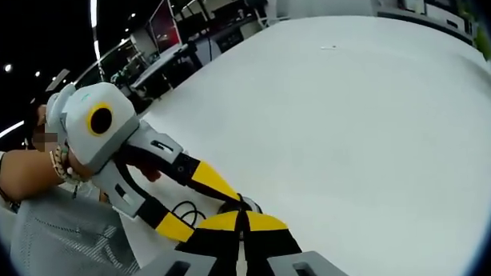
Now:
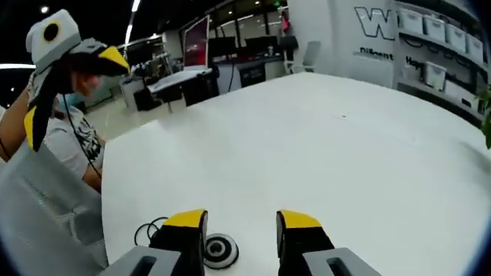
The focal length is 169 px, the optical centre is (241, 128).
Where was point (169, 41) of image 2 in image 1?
[139, 40]
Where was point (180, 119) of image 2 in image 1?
[170, 101]
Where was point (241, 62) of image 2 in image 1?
[216, 33]
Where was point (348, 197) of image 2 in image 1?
[364, 119]
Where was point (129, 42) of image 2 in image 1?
[101, 57]
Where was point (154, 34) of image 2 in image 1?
[123, 40]
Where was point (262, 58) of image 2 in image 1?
[235, 22]
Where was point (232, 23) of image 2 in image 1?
[194, 1]
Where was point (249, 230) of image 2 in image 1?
[269, 181]
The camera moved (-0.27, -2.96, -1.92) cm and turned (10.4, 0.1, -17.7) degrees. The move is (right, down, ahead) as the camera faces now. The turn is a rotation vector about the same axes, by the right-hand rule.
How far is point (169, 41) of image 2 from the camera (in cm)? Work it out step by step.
Same point in image 1: (139, 40)
Lens distortion: too large to triangulate
Depth ≈ 421.9 cm
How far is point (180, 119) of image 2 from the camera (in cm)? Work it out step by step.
Same point in image 1: (170, 101)
Lens distortion: too large to triangulate
Depth ≈ 52.2 cm
